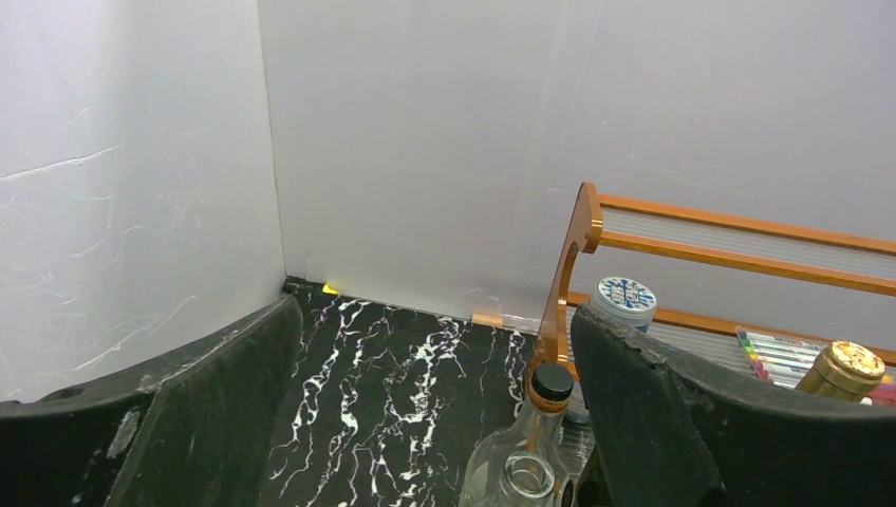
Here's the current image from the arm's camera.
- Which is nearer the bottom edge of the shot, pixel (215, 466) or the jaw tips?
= pixel (215, 466)
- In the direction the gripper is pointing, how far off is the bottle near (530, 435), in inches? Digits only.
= 1.2
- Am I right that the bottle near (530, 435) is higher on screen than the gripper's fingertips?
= no
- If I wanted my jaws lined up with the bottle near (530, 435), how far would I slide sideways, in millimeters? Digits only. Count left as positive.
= -69
